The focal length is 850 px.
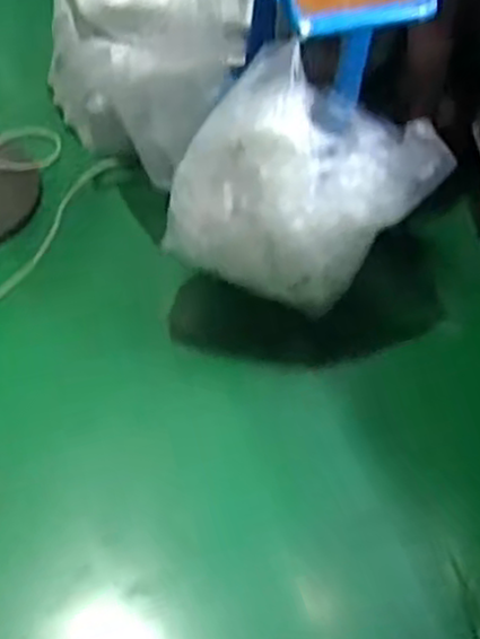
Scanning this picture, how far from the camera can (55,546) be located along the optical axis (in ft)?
4.899

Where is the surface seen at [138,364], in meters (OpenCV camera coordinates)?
(-0.209, 0.090, 1.715)

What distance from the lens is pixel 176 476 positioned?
165.6cm

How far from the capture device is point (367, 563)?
1.530 m

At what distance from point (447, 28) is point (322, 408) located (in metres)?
0.967

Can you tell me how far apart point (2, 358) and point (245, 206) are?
609 mm

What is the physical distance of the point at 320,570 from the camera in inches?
61.56

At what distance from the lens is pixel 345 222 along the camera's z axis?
1.522 meters

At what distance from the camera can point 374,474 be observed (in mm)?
1568

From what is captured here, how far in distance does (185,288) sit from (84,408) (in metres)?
0.322

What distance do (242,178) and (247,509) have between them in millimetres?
623

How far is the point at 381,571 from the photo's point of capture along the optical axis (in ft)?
4.974

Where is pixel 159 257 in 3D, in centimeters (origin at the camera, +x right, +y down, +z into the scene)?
(-17.4, -13.2, 179.9)

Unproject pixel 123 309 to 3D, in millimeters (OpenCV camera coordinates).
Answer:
(-246, -20, 1763)

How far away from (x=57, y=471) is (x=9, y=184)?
666 mm

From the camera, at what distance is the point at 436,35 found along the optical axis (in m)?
2.015

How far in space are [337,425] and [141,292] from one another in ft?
1.606

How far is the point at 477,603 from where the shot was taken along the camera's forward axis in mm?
1418
